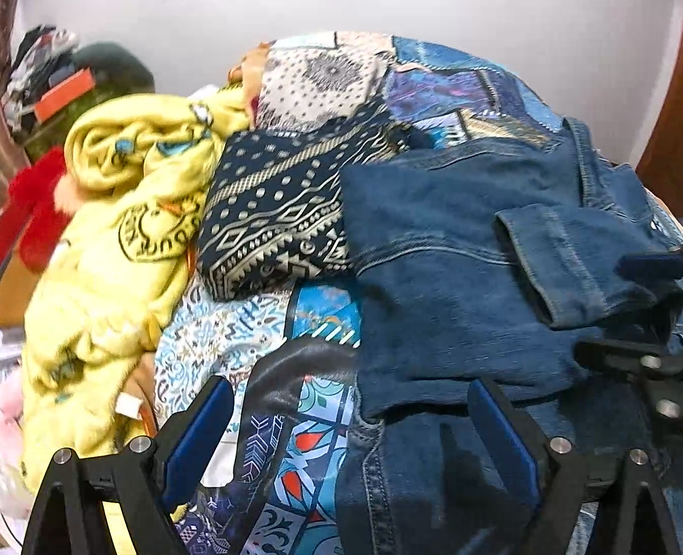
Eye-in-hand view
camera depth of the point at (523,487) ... 57 mm
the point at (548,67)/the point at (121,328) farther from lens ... the point at (548,67)
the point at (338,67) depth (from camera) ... 473 mm
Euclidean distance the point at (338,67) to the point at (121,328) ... 524 mm
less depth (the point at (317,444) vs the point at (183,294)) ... the point at (317,444)
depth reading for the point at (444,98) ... 443 mm
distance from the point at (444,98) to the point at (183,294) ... 481 mm
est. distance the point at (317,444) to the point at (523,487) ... 149 mm
